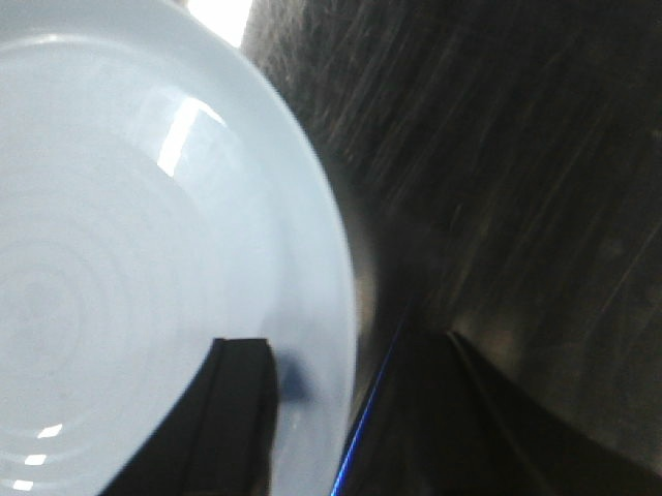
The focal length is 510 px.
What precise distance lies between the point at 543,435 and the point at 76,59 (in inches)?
5.63

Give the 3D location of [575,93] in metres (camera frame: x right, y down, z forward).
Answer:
(0.063, -0.035, 0.136)

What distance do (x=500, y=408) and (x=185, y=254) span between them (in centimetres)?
9.1

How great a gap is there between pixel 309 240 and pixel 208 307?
0.112ft

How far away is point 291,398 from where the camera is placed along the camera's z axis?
132 millimetres

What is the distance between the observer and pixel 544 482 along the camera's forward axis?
2.50 inches

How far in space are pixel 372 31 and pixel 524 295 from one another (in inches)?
3.28

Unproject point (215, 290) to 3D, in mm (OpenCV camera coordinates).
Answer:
(-33, 17, 139)

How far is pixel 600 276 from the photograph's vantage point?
0.130 meters

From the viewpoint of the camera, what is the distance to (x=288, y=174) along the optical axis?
0.437ft

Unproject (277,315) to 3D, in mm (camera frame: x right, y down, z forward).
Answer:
(-16, 23, 136)

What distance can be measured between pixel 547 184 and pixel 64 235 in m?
0.132

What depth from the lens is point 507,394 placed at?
8.7cm

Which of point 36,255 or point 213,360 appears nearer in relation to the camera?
point 213,360

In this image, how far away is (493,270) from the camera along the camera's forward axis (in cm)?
13.4

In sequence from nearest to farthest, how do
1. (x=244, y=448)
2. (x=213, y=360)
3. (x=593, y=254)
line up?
1. (x=244, y=448)
2. (x=213, y=360)
3. (x=593, y=254)

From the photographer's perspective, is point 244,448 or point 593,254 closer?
point 244,448

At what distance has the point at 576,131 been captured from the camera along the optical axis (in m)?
0.135

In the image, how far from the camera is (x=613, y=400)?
12.6 centimetres

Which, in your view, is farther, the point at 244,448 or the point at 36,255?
the point at 36,255

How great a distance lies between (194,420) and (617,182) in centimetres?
11.4

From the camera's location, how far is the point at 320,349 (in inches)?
5.15

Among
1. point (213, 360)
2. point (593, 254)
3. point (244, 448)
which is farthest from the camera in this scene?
point (593, 254)
